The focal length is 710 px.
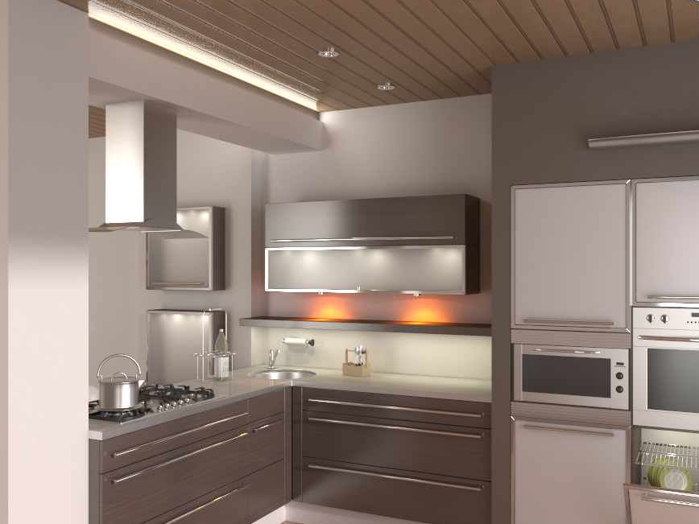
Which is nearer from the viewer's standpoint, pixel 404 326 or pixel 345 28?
pixel 345 28

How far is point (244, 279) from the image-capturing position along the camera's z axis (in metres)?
5.10

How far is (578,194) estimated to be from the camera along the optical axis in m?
3.68

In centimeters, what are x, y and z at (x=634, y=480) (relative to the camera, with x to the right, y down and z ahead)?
(144, 110, 362)

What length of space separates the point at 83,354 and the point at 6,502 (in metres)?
0.64

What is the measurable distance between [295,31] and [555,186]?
154cm

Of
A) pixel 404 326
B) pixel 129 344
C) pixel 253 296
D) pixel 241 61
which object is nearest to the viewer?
pixel 241 61

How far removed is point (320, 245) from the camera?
183 inches

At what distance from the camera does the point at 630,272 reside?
3565 millimetres

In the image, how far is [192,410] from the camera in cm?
356

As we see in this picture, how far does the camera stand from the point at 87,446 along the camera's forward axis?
305cm

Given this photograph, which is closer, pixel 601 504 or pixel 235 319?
pixel 601 504

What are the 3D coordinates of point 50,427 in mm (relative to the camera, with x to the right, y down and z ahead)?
(-1212, 672, 2872)

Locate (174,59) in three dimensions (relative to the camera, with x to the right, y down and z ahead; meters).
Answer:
(-0.89, -1.03, 3.62)

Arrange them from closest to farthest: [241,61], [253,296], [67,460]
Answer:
[67,460] → [241,61] → [253,296]

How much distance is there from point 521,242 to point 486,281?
0.72 metres

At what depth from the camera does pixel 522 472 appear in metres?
3.79

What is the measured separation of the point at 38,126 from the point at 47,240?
45cm

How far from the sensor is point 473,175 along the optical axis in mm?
4533

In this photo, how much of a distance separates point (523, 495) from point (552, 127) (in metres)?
1.95

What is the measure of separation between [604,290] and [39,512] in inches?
110

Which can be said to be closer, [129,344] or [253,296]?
[253,296]

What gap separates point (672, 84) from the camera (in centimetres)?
349
